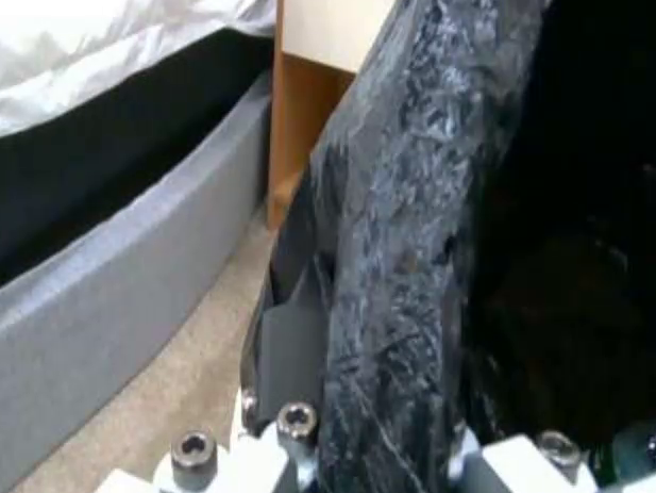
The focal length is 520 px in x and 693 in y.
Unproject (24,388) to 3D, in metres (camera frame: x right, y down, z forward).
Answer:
(-0.346, 0.120, 0.553)

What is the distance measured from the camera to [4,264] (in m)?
0.546

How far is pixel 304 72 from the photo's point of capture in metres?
0.984

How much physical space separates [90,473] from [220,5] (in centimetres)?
50.2

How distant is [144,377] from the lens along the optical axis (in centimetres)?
72.0

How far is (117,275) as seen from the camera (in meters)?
0.641

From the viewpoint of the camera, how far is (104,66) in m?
0.579

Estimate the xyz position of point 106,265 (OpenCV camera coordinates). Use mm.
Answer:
(-275, 17, 621)

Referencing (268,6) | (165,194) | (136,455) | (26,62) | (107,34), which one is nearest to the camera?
(26,62)

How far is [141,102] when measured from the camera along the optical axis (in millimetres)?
691

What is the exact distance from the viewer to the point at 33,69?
1.598ft

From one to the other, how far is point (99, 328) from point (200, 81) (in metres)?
0.334

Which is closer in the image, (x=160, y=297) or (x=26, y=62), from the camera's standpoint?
(x=26, y=62)

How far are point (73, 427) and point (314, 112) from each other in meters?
0.641

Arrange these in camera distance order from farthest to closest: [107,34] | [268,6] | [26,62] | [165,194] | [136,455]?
[268,6] > [165,194] > [136,455] > [107,34] > [26,62]

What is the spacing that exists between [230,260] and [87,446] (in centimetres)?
37.5

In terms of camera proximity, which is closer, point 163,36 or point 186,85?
point 163,36

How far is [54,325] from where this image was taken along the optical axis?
0.569 meters

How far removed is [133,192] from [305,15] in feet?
1.179

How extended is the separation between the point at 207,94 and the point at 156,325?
0.292m

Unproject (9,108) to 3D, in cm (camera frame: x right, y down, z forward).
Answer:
(-30.7, -10.0, 47.8)

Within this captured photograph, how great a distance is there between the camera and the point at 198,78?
0.801 meters
